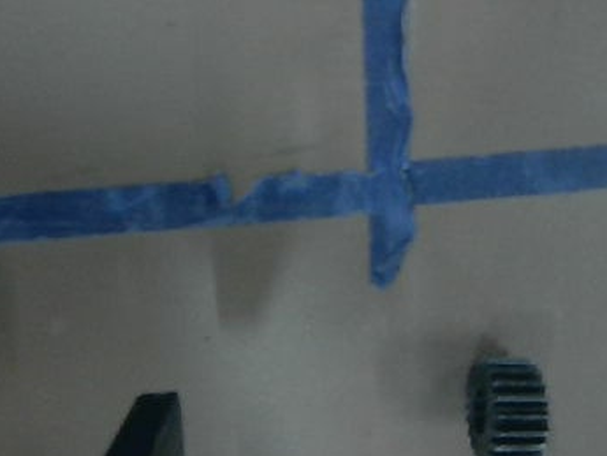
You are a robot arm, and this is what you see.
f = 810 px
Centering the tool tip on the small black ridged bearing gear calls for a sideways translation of 18 millimetres to the right.
